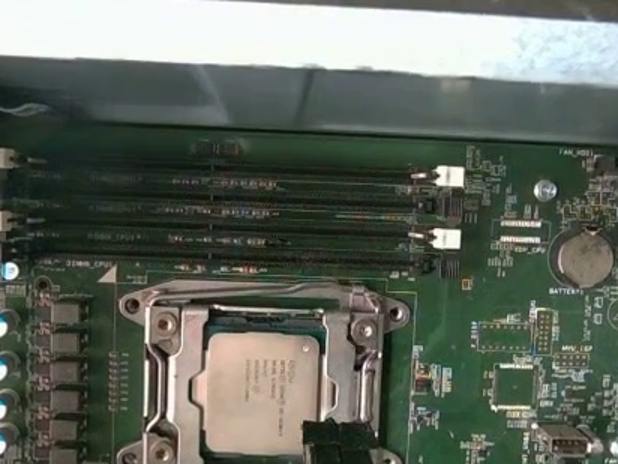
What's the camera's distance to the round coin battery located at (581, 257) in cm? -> 21.6
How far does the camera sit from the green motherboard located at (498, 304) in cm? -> 22.2
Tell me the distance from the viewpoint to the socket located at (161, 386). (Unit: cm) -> 21.2
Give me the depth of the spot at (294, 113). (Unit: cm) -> 18.2
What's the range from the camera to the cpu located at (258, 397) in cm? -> 21.1
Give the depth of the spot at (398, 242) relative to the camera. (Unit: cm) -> 21.5
